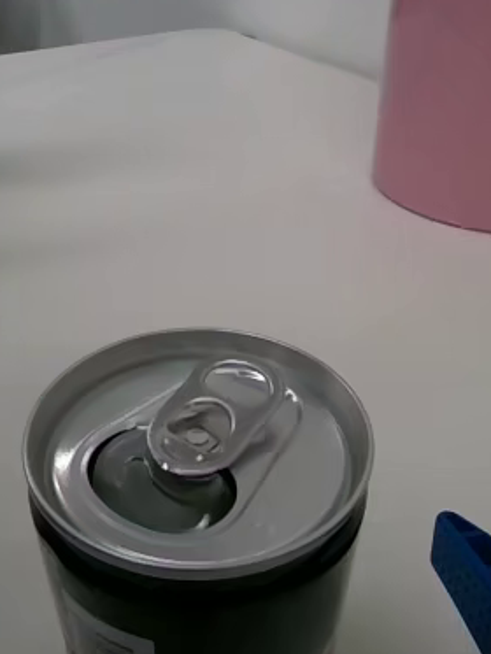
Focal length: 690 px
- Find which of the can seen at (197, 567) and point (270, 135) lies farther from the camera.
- Point (270, 135) is more distant.
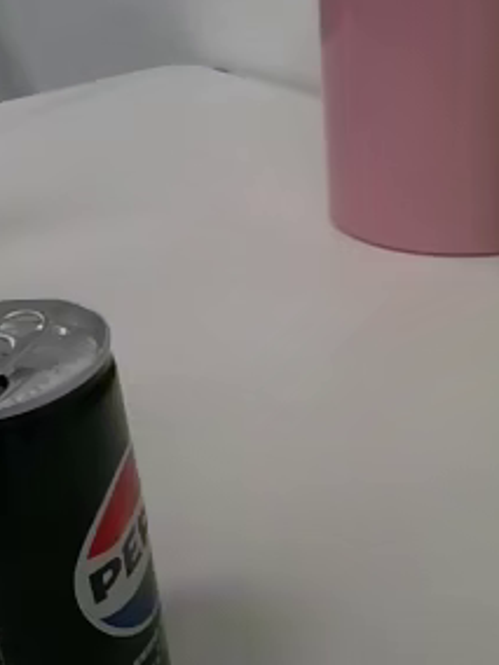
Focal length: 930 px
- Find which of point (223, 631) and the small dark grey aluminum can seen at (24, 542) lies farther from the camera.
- Point (223, 631) is more distant.
